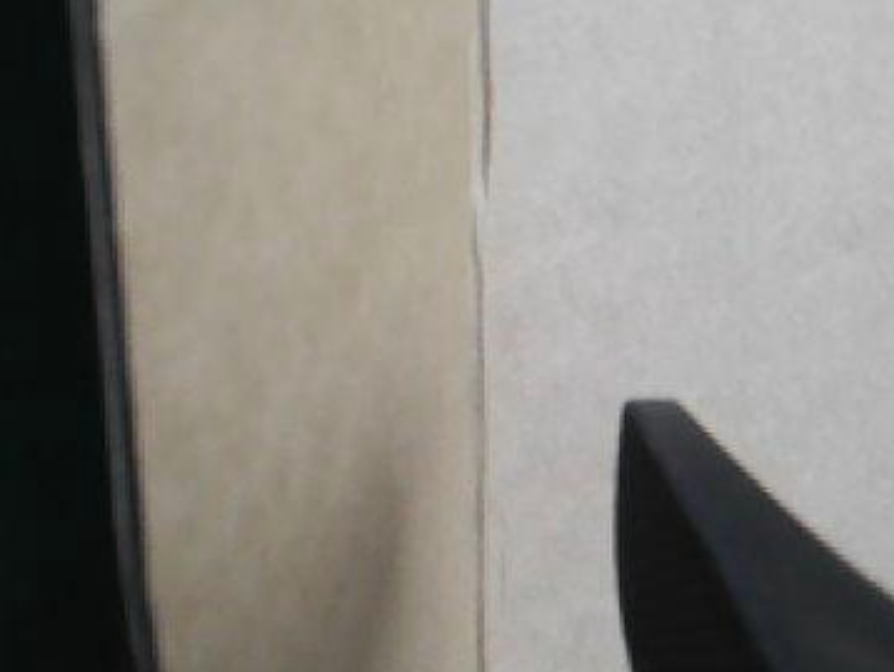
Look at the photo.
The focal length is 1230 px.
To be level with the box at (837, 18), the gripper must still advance 3.8 in.
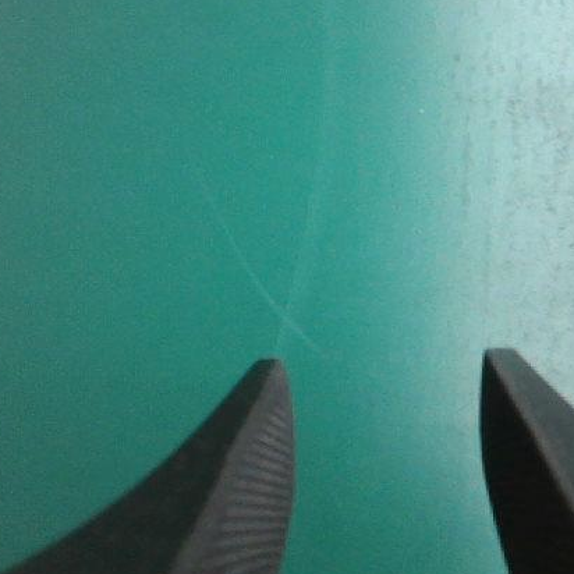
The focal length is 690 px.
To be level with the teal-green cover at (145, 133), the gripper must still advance 9.1 in.
